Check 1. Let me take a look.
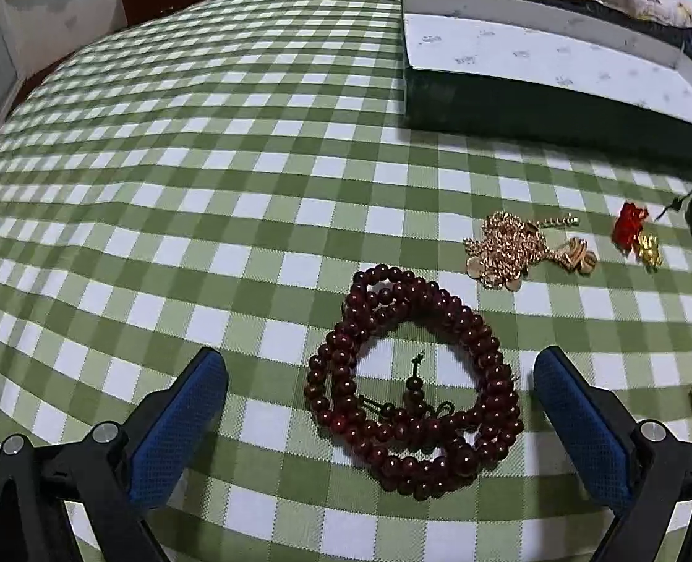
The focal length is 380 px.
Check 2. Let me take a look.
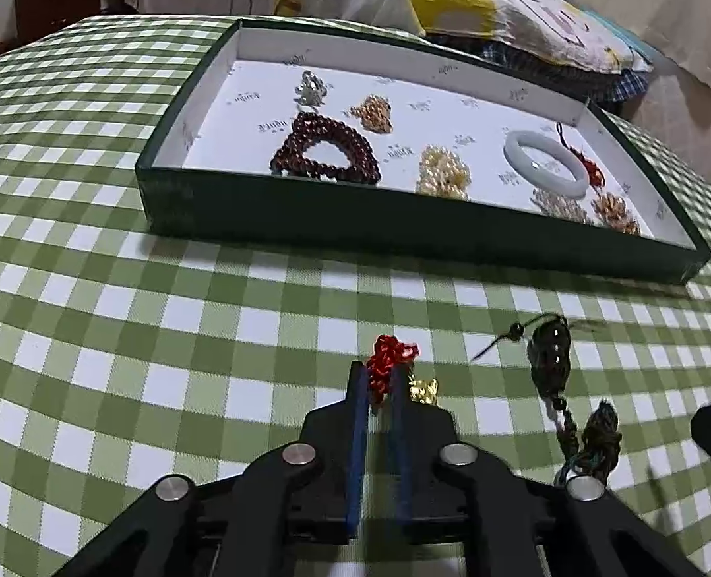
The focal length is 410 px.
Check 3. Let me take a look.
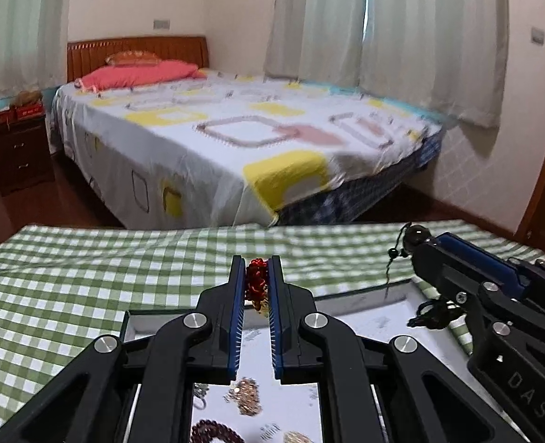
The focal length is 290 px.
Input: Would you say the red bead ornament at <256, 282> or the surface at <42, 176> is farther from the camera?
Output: the surface at <42, 176>
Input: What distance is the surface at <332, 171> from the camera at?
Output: 0.618 m
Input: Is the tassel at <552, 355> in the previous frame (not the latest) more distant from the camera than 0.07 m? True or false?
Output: true
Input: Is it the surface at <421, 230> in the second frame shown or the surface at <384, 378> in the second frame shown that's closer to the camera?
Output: the surface at <384, 378> in the second frame shown
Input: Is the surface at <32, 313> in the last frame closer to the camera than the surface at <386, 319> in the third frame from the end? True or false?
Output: false
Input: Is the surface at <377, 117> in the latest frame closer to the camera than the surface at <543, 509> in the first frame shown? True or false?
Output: false
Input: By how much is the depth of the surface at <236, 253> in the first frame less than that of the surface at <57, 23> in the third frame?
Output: 1.083 m
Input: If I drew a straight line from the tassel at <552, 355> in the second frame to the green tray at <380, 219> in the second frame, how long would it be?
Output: 0.087 m
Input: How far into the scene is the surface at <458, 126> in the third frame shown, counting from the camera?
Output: 1.323 m
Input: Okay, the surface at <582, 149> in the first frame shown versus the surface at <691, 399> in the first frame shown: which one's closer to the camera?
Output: the surface at <691, 399> in the first frame shown
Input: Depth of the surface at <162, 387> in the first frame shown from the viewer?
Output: 0.116 m
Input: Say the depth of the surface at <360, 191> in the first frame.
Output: 0.160 m
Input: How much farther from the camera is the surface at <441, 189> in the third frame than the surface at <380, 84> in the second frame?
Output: 1.243 m
